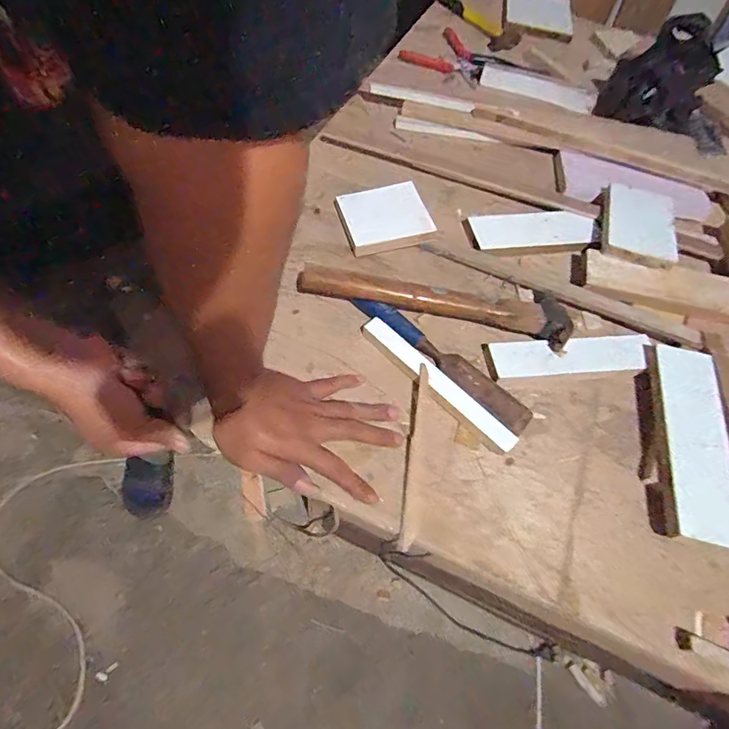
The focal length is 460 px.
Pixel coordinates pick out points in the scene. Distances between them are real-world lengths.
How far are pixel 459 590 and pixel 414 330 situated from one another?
0.797 metres

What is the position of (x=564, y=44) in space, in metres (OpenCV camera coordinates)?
(0.407, -0.653, 0.934)

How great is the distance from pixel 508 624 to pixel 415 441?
0.806m

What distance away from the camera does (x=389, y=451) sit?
47.4cm

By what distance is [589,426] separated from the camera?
50.0 centimetres

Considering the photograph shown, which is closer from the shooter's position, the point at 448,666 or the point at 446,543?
the point at 446,543

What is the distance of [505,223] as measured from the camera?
64.3cm

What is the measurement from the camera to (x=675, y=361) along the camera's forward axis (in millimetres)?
507

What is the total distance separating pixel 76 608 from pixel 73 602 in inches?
0.67

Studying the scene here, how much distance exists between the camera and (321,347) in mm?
526

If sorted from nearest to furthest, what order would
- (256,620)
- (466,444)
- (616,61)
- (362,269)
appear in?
(466,444) → (362,269) → (616,61) → (256,620)

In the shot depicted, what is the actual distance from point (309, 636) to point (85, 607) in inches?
19.31

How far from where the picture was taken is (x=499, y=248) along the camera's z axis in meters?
0.624

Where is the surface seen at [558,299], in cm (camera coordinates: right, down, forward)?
(24.1, -8.1, 57.1)

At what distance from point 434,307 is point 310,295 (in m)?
0.148

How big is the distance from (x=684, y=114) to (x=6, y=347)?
990 mm

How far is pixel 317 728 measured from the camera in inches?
36.21

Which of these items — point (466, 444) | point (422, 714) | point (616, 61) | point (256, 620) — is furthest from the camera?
point (256, 620)

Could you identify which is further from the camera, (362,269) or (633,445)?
(362,269)

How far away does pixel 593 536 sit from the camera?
437 millimetres

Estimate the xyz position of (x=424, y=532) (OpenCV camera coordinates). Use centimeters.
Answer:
(5.6, 15.7, 42.7)

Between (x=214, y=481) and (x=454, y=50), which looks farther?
(x=214, y=481)

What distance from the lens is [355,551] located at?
111.1 centimetres
